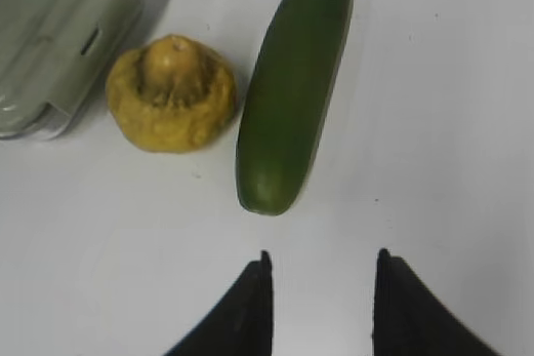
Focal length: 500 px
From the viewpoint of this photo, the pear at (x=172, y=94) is 0.274 m away.
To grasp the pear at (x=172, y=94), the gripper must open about 0.073 m.
